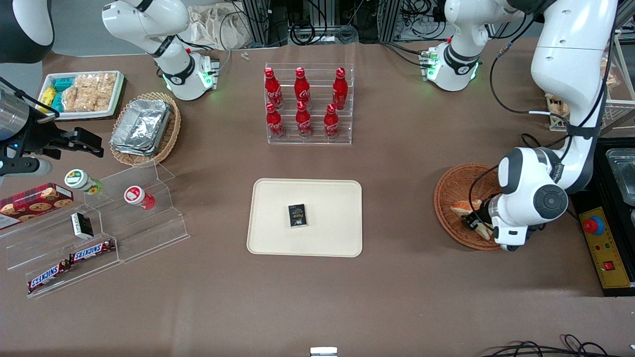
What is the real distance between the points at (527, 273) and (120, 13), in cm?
142.4
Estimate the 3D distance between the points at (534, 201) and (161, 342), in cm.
103.5
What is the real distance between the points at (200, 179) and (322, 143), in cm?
45.5
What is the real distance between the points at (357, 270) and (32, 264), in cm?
105.3
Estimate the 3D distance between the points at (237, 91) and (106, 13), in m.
0.475
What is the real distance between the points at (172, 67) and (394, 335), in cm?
113.3
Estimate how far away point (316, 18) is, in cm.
209.9
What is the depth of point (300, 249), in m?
1.048
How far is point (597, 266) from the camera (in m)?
0.983
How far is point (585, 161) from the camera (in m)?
0.682
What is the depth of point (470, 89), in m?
1.242
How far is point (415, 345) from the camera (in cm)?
93.3
